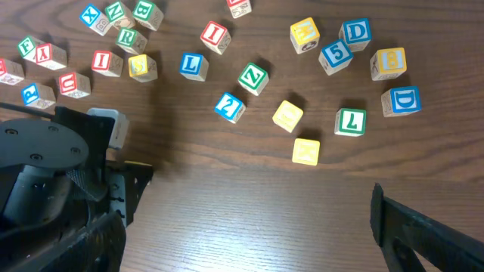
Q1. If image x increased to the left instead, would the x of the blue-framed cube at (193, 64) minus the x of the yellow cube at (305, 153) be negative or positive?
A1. positive

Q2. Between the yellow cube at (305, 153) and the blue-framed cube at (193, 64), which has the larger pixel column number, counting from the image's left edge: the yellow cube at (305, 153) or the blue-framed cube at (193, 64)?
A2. the yellow cube

